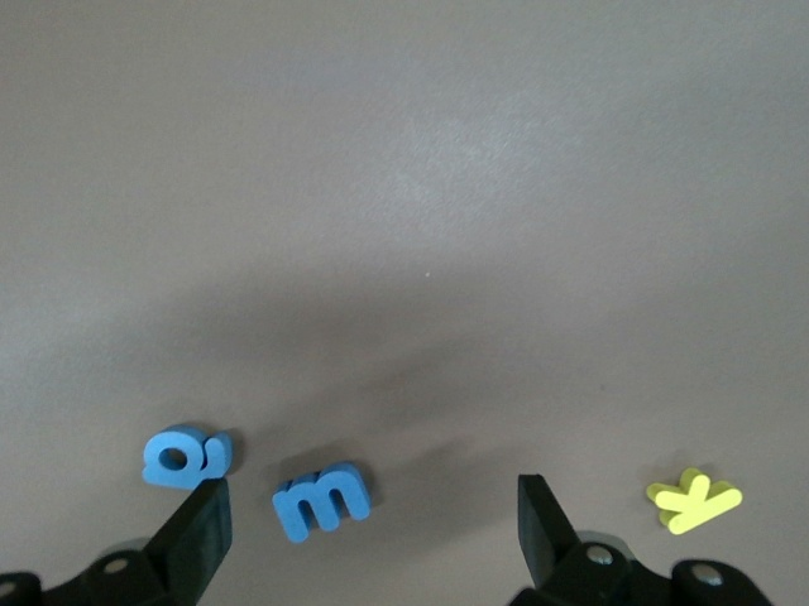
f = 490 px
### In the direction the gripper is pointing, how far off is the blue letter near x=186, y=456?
Moving straight along its axis, the tool tip reaches the level of the blue letter near x=186, y=456 after 38 millimeters.

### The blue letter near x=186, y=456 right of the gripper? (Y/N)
N

